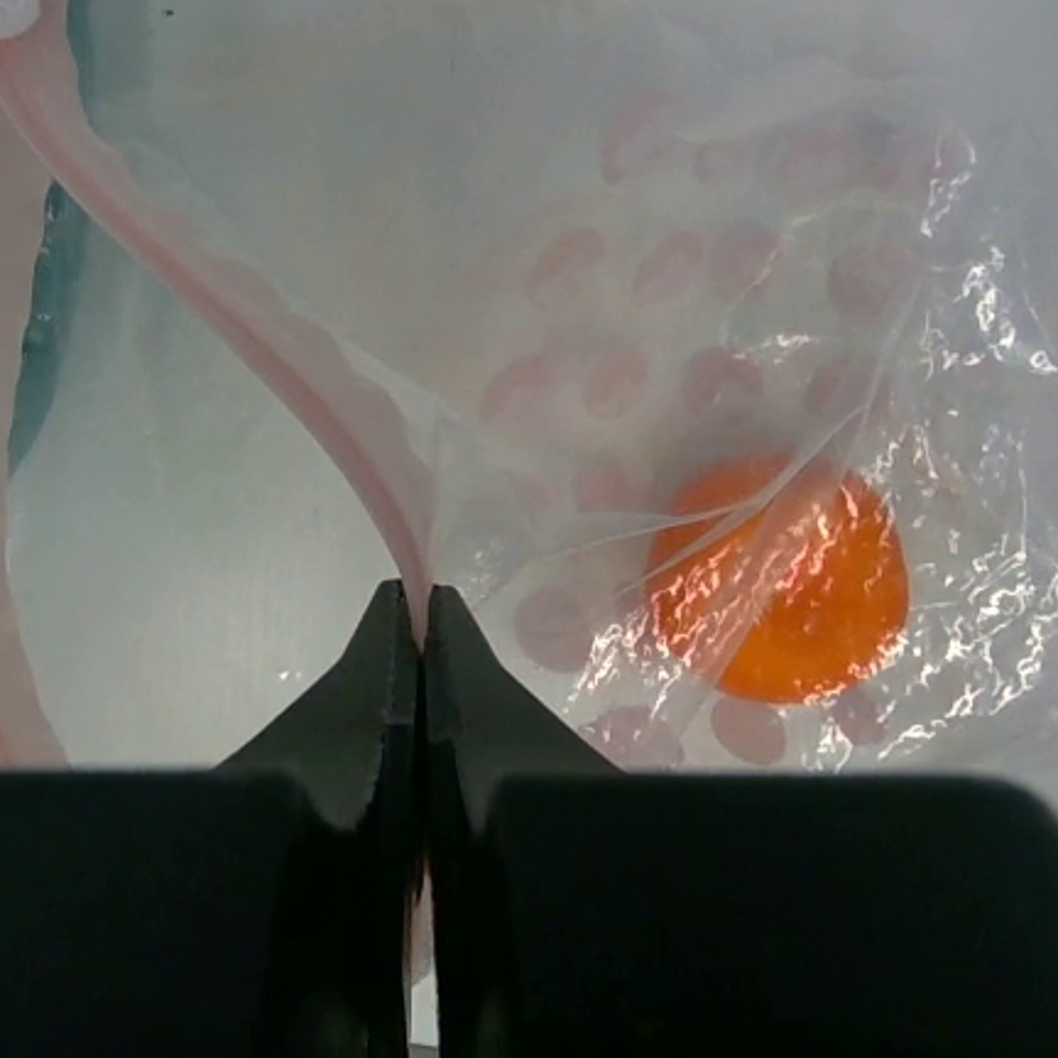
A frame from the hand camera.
Q: Does a 10 cm opening suffice to grasp the orange ball @ x=799, y=593 across its width? Format: JSON
A: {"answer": true}
